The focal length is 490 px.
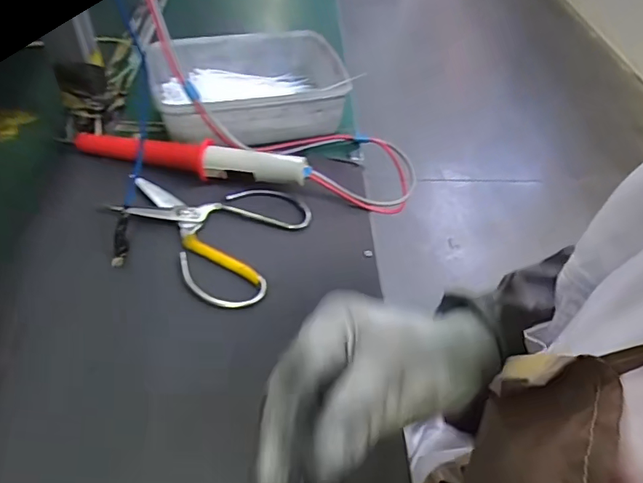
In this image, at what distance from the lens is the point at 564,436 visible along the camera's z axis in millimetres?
185

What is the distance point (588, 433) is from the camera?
0.590ft

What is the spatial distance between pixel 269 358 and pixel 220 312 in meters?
0.060

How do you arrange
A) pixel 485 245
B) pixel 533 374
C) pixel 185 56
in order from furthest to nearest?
1. pixel 485 245
2. pixel 185 56
3. pixel 533 374

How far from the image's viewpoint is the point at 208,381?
384mm

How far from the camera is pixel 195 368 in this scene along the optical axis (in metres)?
0.387

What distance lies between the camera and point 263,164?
1.668 feet

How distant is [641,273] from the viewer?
0.708 feet

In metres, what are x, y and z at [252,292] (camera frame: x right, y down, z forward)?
(-0.062, 0.045, 0.438)

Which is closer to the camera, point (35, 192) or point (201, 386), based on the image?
point (201, 386)

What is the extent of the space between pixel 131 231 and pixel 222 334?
0.146m

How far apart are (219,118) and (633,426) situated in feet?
1.515

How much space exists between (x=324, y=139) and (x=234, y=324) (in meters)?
0.273

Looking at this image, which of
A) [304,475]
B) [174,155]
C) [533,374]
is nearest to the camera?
[304,475]

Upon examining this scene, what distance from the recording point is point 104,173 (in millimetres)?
527

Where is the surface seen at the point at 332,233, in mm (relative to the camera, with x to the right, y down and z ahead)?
(11, -8, 507)

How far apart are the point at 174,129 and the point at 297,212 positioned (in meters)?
0.167

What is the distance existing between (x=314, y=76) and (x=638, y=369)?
1.936 ft

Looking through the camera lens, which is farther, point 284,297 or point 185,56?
point 185,56

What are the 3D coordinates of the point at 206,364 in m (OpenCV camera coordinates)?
(-0.091, 0.098, 0.391)

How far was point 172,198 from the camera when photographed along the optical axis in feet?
1.647

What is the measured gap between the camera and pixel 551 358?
22.3 cm
